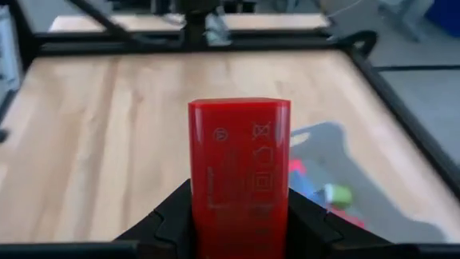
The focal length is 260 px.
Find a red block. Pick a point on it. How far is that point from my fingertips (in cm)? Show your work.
Where the fingertips would meet: pixel (230, 190), depth ≈ 10.9 cm
Red block: pixel (239, 126), depth ≈ 6.5 cm
Forward = object depth − fingertip depth = 6.5 − 10.9 = -4.4 cm
Right of the fingertips ≈ -0.2 cm
Down from the fingertips ≈ -2.3 cm
Straight-line distance = √(forward² + right² + down²) = √((-4.4)² + (-0.2)² + (-2.3)²) = 5.0 cm
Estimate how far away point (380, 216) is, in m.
0.343
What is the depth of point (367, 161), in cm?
42.7
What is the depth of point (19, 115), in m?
0.462
